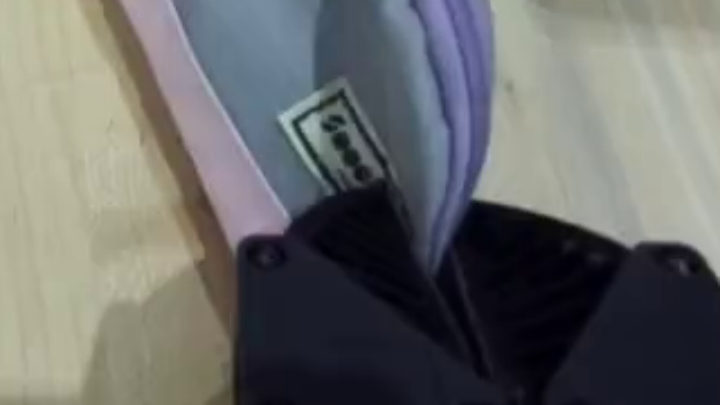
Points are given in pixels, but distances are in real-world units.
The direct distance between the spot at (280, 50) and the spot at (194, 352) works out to 91 mm.
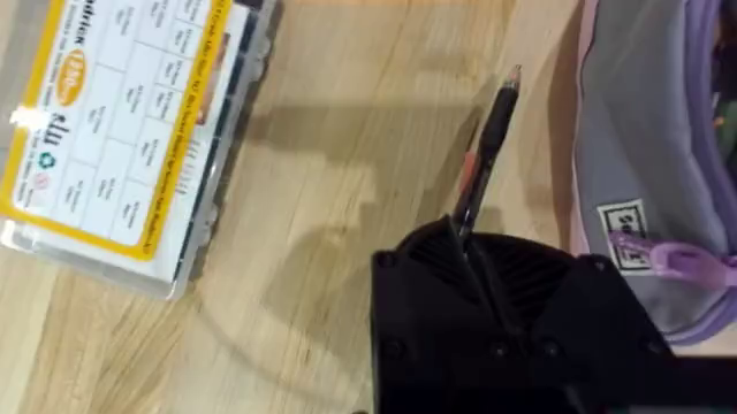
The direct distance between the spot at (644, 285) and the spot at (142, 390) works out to 305 mm.
